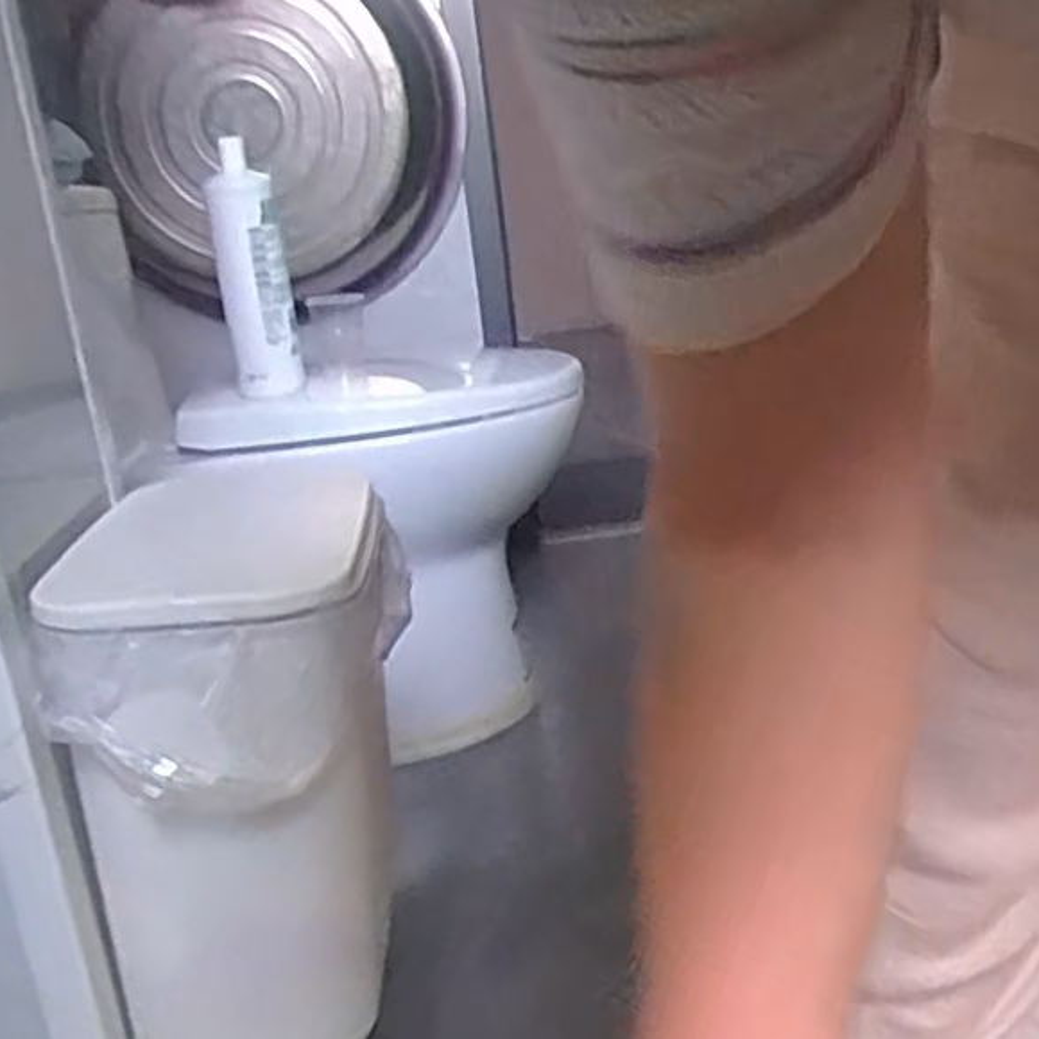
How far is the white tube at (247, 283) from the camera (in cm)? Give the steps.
Edges: (229, 136), (274, 397)
True span: about 28.5 cm
Span in pixels = sqrt((274 - 229)^2 + (397 - 136)^2) = 265 px
Focal length: about 1170 px
Depth = focal length * true span / span in pixels = 1170 * 28.5 / 265 = 125.8 cm
